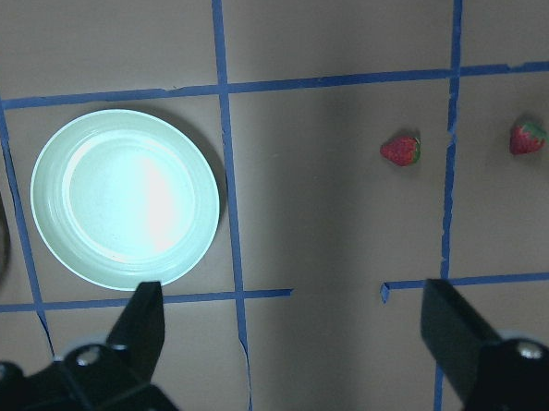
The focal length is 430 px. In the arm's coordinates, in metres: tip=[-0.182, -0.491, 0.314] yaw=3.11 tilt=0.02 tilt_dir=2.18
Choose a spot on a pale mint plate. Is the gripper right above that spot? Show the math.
Pale mint plate: at (125, 191)
Where the gripper would land: (273, 158)
Offset right in the image ~ -0.161 m
Offset up in the image ~ -0.032 m
Image right, in the arm's axes = (cos(yaw), sin(yaw)) = (cos(3.11), sin(3.11)) = (-1.000, 0.032)
Image up, in the arm's axes = (-sin(yaw), cos(yaw)) = (-0.032, -1.000)
Move = offset right * image right + offset up * image up = -0.161 * (-1.000, 0.032) + (-0.032) * (-0.032, -1.000) = (0.162, 0.027) m
Goal = tip + move = (-0.182, -0.491) + (0.162, 0.027) = (-0.020, -0.464) m
Length of the move = sqrt(0.162**2 + 0.027**2) = 0.164 m
Lined up (within 0.02 m)? 0.164 >= 0.02, so no
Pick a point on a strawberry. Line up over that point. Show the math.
Strawberry: at (402, 150)
Where the gripper would land: (273, 158)
Offset right in the image ~ 0.129 m
Offset up in the image ~ 0.009 m
Image right, in the arm's axes = (cos(yaw), sin(yaw)) = (cos(3.11), sin(3.11)) = (-1.000, 0.032)
Image up, in the arm's axes = (-sin(yaw), cos(yaw)) = (-0.032, -1.000)
Move = offset right * image right + offset up * image up = 0.129 * (-1.000, 0.032) + 0.009 * (-0.032, -1.000) = (-0.129, -0.005) m
Goal = tip + move = (-0.182, -0.491) + (-0.129, -0.005) = (-0.311, -0.496) m
Length of the move = sqrt((-0.129)**2 + (-0.005)**2) = 0.129 m
Lined up before moving (within 0.02 m)? 0.129 >= 0.02, so no
